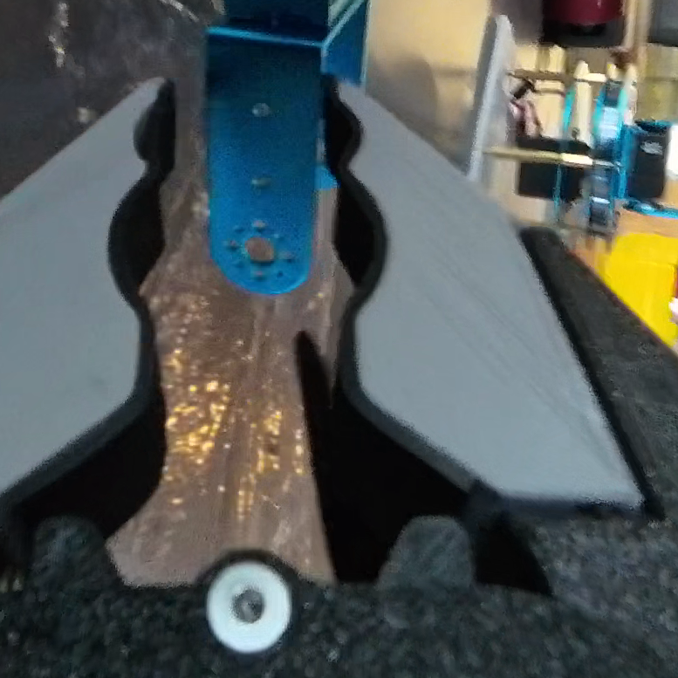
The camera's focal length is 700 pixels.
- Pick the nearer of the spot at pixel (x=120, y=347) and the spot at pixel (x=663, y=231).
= spot at pixel (x=120, y=347)
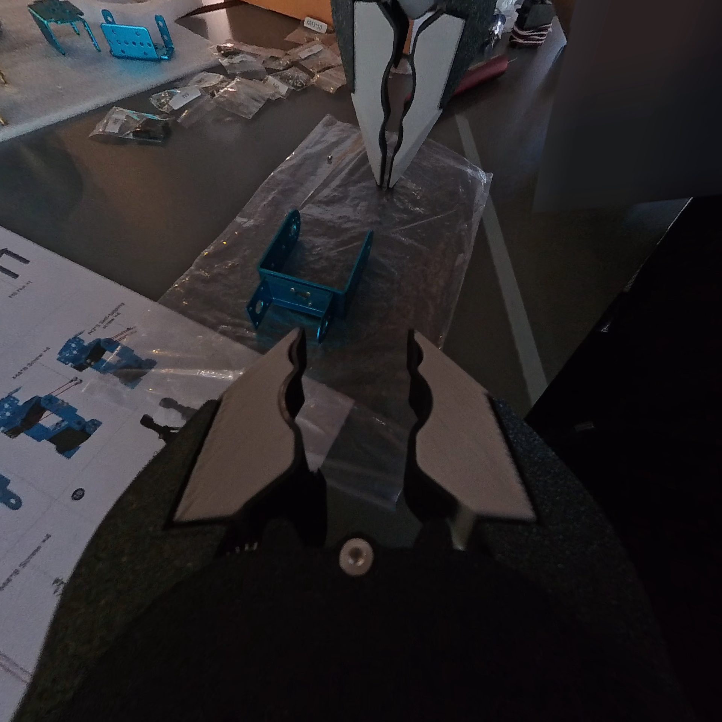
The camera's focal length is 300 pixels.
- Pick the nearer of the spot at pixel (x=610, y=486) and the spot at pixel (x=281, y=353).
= spot at pixel (x=281, y=353)
